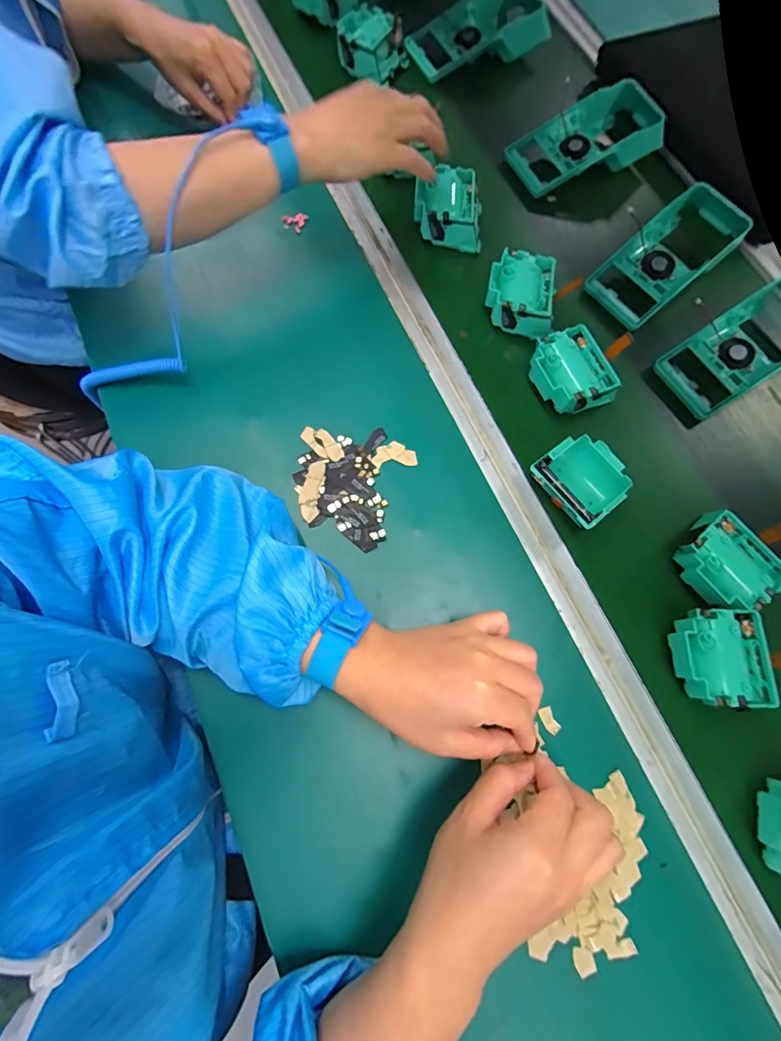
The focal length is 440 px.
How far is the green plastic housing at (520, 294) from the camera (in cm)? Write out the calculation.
Edge pixels: (521, 250), (521, 337)
True size ≈ 9.1 cm
Apparent size = 337 - 250 = 87 px
Distance from the camera = focal length · true size / apparent size = 440 · 9.1 / 87 = 46.0 cm
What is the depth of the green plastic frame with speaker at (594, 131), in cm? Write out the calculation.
Edge pixels: (519, 181), (656, 103)
True size ≈ 19.5 cm
Apparent size = √((656 - 519)² + (181 - 103)²) = 158 px
Distance from the camera = focal length · true size / apparent size = 440 · 19.5 / 158 = 54.3 cm
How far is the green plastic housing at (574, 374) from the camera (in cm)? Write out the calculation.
Edge pixels: (550, 333), (599, 407)
True size ≈ 8.8 cm
Apparent size = √((599 - 550)² + (407 - 333)²) = 89 px
Distance from the camera = focal length · true size / apparent size = 440 · 8.8 / 89 = 43.5 cm
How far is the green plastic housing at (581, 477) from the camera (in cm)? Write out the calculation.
Edge pixels: (555, 447), (612, 511)
True size ≈ 7.9 cm
Apparent size = √((612 - 555)² + (511 - 447)²) = 86 px
Distance from the camera = focal length · true size / apparent size = 440 · 7.9 / 86 = 40.4 cm
